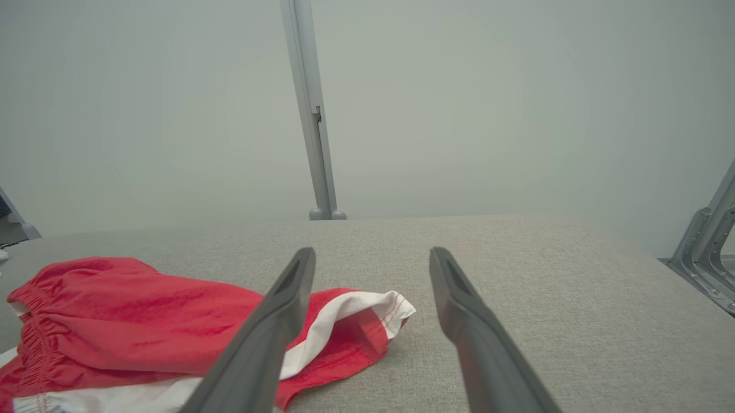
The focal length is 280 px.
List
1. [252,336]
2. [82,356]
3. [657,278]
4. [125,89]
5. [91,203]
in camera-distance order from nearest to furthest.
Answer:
[252,336]
[82,356]
[657,278]
[125,89]
[91,203]

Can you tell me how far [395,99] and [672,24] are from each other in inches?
21.88

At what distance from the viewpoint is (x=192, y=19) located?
0.57 m

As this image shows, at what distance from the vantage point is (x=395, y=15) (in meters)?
0.54

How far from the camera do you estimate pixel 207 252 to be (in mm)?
383

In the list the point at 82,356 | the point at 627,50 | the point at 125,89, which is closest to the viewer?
the point at 82,356

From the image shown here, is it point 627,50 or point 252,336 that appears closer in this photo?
point 252,336

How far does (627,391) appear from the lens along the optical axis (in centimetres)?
19.2

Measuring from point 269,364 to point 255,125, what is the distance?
72.0 centimetres

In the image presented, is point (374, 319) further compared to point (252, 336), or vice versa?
point (374, 319)

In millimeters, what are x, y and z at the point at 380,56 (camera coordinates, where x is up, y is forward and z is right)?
(357, 579, 29)

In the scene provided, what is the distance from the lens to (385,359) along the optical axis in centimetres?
22.3

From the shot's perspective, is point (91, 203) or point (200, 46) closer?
point (200, 46)

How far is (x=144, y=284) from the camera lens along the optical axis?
0.25m

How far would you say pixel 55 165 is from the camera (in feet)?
2.48

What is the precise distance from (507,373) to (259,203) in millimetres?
804

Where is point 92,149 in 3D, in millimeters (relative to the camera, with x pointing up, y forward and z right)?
(214, 729, -729)

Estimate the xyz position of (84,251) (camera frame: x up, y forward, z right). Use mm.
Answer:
(-34, 422, -435)

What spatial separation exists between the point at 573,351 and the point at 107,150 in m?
1.04

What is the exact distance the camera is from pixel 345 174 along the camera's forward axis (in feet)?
2.34

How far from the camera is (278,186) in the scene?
0.76m

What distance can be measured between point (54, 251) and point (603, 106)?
1060 mm

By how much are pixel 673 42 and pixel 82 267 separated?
1.01 m
